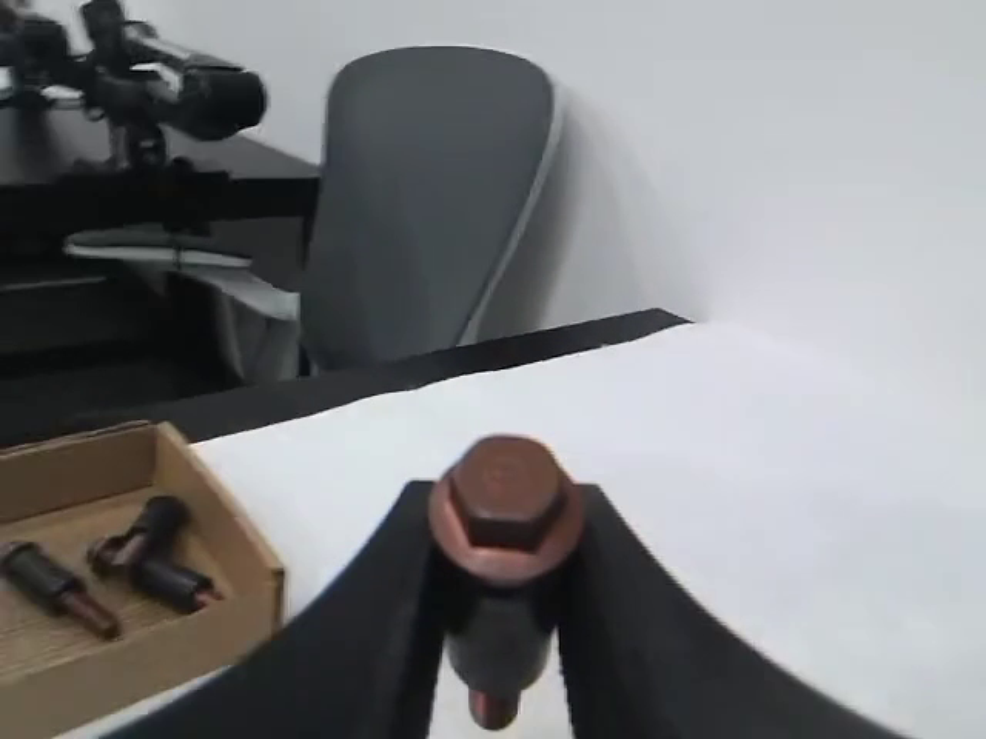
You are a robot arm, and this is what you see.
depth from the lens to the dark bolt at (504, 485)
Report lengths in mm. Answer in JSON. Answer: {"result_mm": 97}
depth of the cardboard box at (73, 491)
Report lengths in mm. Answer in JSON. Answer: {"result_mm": 407}
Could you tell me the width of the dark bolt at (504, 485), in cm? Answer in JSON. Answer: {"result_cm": 1.5}
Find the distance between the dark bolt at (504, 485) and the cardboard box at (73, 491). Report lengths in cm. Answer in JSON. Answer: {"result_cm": 38.8}
